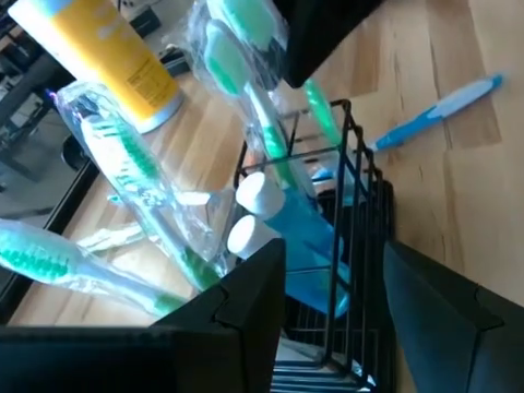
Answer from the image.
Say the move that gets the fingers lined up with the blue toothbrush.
About 14.0 cm to the right and 4.2 cm up.
